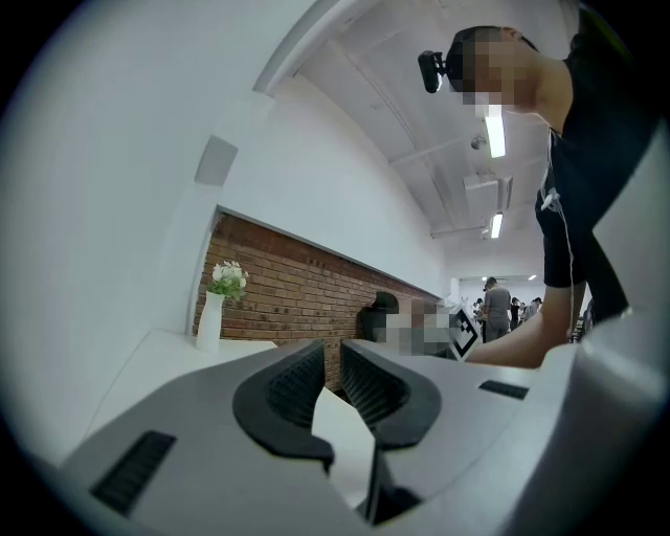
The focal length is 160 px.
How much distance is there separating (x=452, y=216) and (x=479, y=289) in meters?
2.342

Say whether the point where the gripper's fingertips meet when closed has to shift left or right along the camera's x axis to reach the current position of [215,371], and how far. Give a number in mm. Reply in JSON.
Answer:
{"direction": "left", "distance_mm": 65}

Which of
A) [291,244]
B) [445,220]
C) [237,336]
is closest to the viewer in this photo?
[237,336]

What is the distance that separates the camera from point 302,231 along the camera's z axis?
998mm

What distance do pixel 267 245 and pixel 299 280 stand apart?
335 millimetres

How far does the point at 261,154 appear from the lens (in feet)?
2.575

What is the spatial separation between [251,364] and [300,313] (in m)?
1.113

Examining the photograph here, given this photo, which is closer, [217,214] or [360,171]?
[217,214]

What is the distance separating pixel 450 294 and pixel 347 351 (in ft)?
17.342

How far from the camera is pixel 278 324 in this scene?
3.293ft

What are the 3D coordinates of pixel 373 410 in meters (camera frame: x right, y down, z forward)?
(0.023, 0.083, 0.071)

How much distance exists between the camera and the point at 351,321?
149.9 centimetres

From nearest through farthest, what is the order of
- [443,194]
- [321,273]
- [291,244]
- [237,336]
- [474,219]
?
[237,336]
[291,244]
[321,273]
[474,219]
[443,194]

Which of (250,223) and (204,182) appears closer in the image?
(204,182)

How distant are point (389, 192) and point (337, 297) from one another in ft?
4.944

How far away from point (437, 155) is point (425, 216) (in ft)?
4.641

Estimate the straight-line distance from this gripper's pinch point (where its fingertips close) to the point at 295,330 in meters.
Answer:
1.097

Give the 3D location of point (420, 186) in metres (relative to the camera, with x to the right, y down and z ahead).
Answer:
(1.441, -1.338, 2.287)

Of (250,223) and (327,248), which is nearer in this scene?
(250,223)

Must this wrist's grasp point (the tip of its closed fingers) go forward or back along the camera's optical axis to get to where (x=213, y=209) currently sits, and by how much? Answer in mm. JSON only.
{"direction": "forward", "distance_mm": 498}

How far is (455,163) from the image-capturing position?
1800 mm

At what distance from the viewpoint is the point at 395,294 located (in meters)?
2.140

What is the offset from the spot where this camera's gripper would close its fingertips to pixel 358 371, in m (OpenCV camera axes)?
(0.008, 0.014, -0.020)

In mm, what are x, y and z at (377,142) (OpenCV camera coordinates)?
(560, -1605, 1699)

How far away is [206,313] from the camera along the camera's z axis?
492 millimetres

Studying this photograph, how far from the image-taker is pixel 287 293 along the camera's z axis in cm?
105.6

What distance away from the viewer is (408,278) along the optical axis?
217.7 cm
